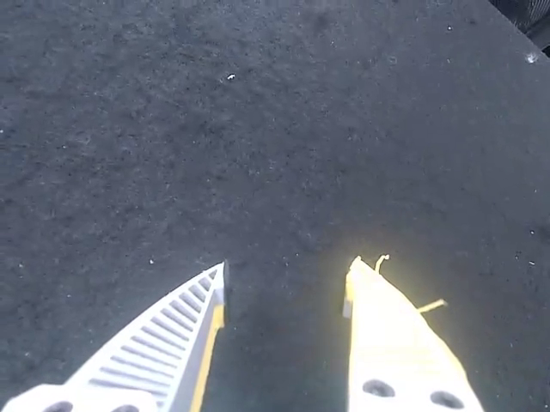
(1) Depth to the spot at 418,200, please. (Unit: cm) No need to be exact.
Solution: 23 cm
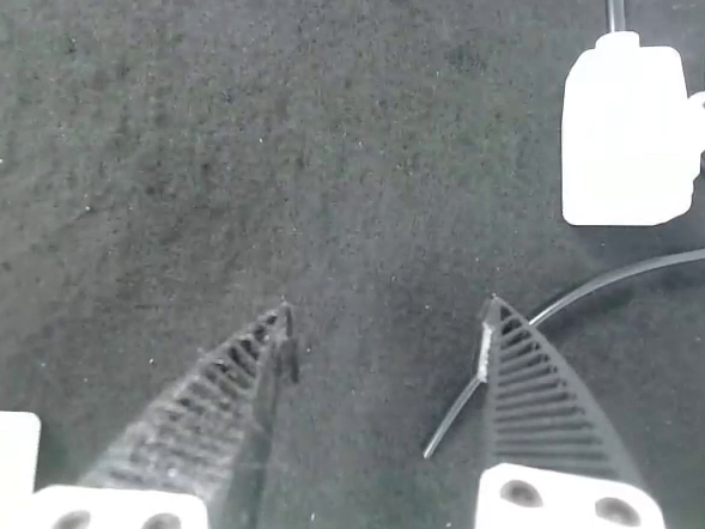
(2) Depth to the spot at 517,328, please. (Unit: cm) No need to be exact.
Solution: 12 cm
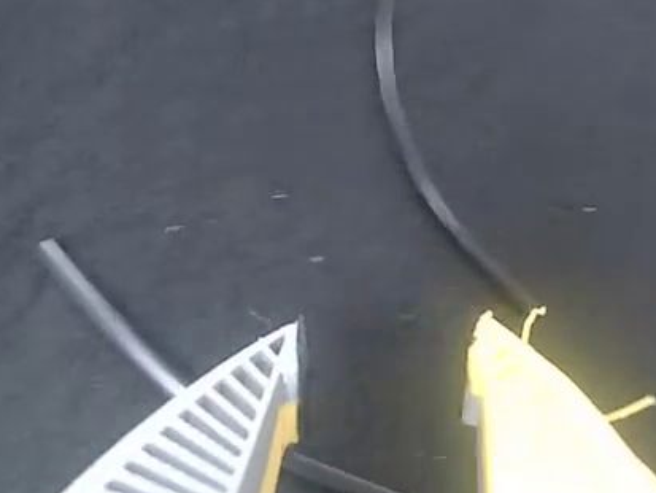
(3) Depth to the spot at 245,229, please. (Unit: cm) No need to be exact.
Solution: 19 cm
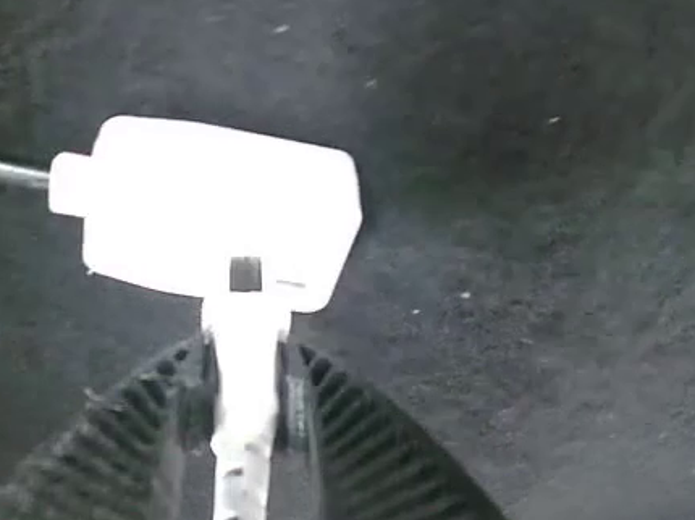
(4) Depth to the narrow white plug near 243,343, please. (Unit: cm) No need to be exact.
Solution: 13 cm
